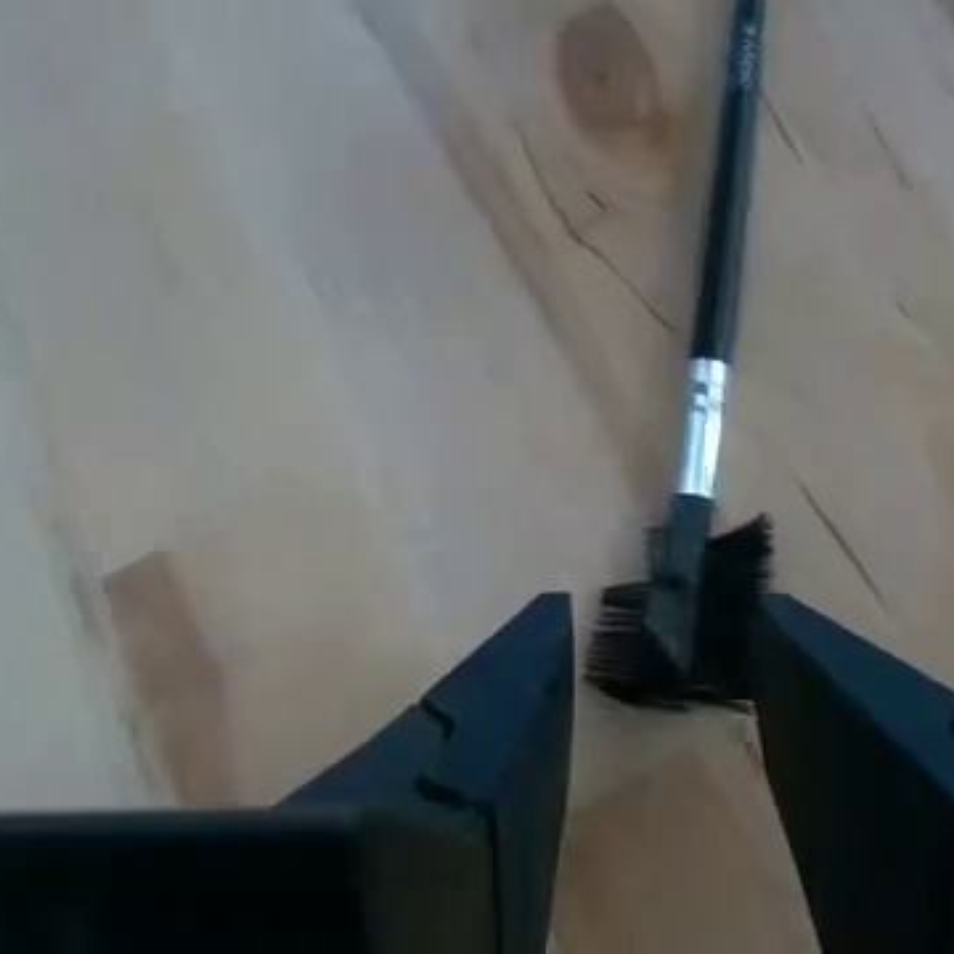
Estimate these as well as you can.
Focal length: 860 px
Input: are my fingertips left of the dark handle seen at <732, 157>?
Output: yes
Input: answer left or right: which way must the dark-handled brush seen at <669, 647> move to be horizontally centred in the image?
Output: left
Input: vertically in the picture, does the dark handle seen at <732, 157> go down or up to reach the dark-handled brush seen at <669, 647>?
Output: down
